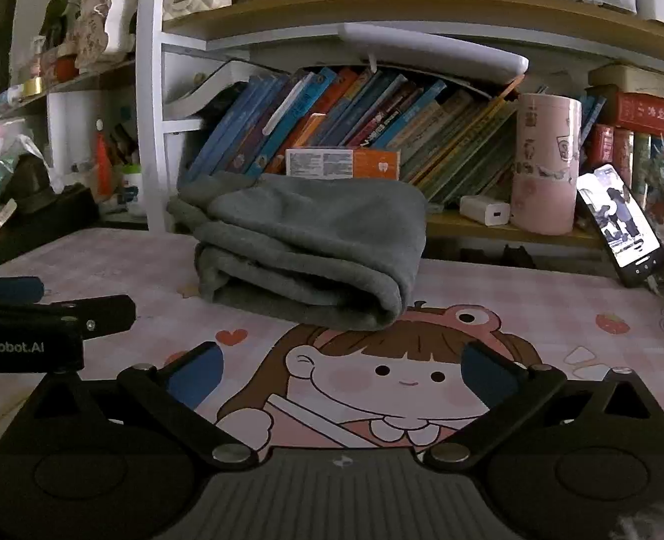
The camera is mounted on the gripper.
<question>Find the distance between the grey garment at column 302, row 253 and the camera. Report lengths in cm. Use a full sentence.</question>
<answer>Along the camera's viewing axis, the grey garment at column 302, row 253 is 29.3 cm out.</answer>
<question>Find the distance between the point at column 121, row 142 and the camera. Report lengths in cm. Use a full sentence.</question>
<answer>Seen from the camera, the point at column 121, row 142 lies at a depth of 72.1 cm.</answer>
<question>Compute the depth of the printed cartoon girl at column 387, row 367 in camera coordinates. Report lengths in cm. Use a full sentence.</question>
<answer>The distance between the lens and the printed cartoon girl at column 387, row 367 is 24.1 cm.</answer>
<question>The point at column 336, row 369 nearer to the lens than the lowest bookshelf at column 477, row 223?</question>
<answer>yes</answer>
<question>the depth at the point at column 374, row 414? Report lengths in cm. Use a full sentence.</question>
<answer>In camera coordinates, the point at column 374, row 414 has a depth of 20.1 cm.</answer>
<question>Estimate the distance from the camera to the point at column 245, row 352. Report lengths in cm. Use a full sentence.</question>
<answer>The z-distance from the camera to the point at column 245, row 352 is 25.9 cm.</answer>
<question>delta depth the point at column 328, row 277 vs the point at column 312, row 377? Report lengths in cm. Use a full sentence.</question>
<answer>Measured from the camera, the point at column 328, row 277 sits behind the point at column 312, row 377 by 3.8 cm.</answer>
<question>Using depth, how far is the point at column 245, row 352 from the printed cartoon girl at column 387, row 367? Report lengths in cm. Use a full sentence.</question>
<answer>As the crow flies, the point at column 245, row 352 to the printed cartoon girl at column 387, row 367 is 10.1 cm.</answer>
